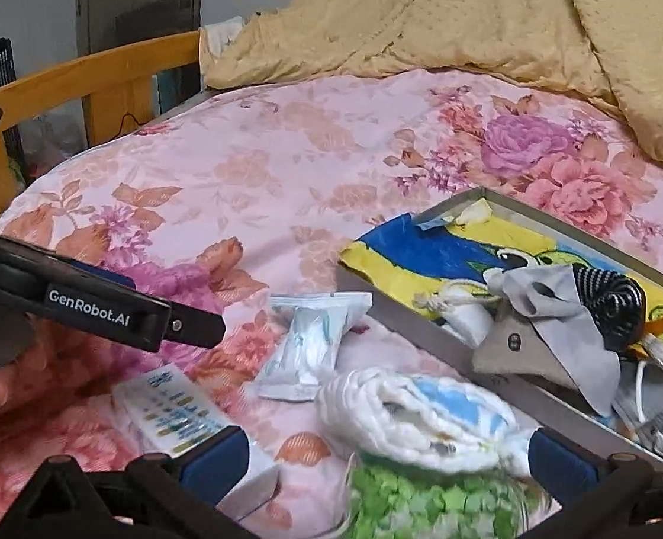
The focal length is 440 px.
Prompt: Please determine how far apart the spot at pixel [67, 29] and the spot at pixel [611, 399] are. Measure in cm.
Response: 257.9 centimetres

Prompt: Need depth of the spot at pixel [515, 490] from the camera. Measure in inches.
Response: 7.7 inches

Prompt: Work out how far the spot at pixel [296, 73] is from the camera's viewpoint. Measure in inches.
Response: 27.0 inches

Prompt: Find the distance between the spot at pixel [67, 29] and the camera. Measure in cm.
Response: 173.6 centimetres

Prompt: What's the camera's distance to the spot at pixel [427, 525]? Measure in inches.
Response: 7.4 inches

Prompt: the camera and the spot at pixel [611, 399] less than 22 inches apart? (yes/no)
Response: yes

